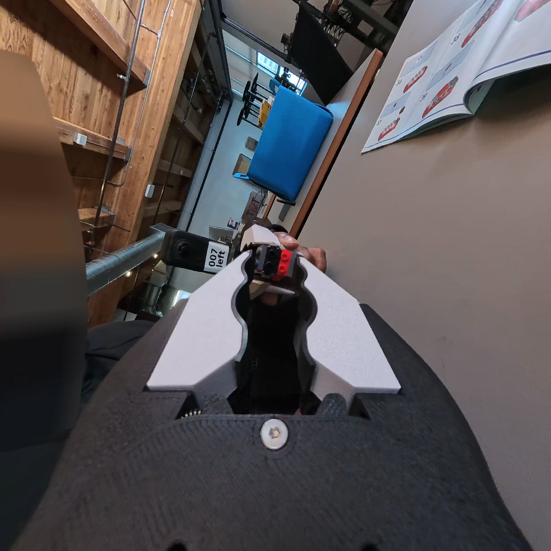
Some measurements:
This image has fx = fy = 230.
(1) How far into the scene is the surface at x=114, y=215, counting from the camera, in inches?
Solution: 169.3 inches
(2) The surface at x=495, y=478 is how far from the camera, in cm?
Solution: 9.6 centimeters
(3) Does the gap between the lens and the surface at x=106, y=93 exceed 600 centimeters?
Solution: no
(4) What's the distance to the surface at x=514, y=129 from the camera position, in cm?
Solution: 14.5 centimeters
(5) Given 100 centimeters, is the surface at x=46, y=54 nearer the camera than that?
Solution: no
